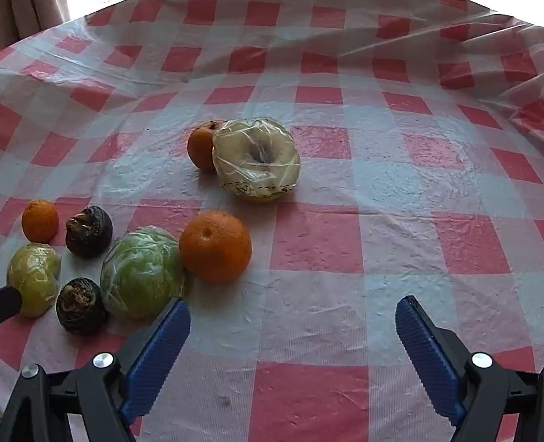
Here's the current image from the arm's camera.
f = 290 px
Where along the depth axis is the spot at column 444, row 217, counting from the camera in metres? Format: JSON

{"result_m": 0.187}

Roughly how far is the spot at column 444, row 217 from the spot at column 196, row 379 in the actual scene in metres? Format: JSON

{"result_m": 0.196}

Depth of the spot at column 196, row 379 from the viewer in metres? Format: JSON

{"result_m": 0.129}

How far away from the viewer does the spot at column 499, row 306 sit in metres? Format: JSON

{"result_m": 0.134}

